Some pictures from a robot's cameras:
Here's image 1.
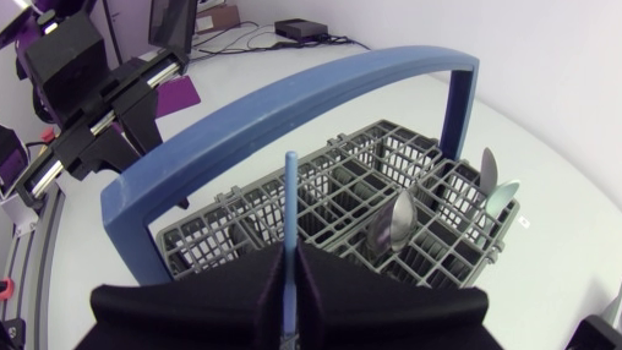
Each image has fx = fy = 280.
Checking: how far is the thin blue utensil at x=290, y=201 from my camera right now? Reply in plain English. Estimated at 0.100 m.
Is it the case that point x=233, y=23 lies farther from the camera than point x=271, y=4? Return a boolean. true
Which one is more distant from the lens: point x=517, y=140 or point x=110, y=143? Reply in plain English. Point x=517, y=140.
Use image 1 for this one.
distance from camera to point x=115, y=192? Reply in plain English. Depth: 0.065 m.
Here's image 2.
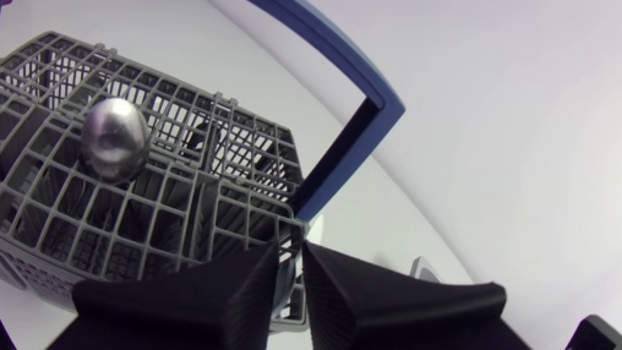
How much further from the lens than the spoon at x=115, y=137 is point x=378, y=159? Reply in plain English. About 0.530 m.
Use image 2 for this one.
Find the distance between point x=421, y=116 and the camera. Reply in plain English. Looks like 0.539 m.
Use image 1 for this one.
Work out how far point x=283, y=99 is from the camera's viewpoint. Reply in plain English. It's roughly 0.078 m from the lens.
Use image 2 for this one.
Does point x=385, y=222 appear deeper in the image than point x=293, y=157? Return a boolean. true
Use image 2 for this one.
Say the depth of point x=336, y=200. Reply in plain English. 0.414 m from the camera.
